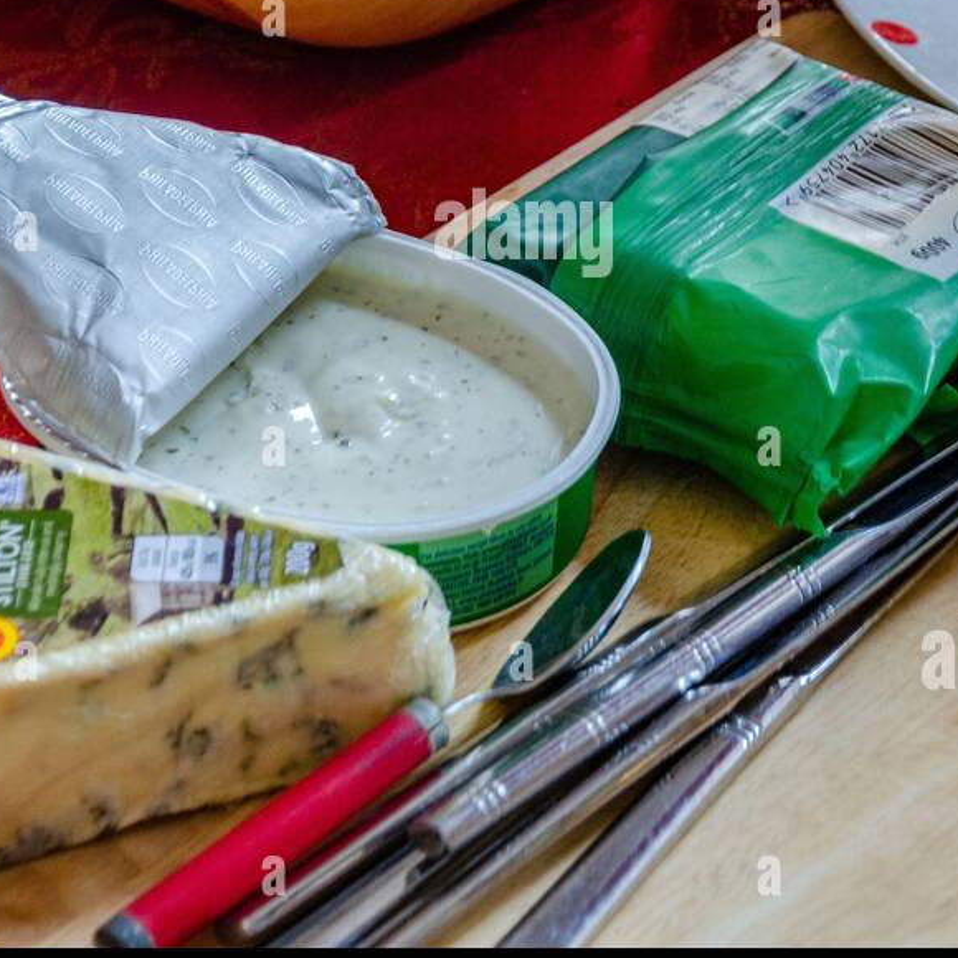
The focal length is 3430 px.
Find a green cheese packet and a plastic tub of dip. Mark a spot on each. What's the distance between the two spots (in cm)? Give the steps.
Green cheese packet: pixel (815, 271), depth ≈ 70.3 cm
Plastic tub of dip: pixel (408, 422), depth ≈ 68.1 cm
Offset across the image ≈ 8.8 cm
Depth offset = 70.3 − 68.1 = 2.2 cm
Straight-line distance = √(offset across the image² + depth offset²) = √(8.8² + 2.2²) = 9.1 cm
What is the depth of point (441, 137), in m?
0.798
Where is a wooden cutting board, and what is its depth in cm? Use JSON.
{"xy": [844, 760], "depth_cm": 64.1}
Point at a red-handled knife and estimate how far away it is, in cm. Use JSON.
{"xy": [374, 765], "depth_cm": 61.9}
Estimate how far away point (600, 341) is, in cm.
68.7
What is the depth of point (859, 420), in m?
0.682
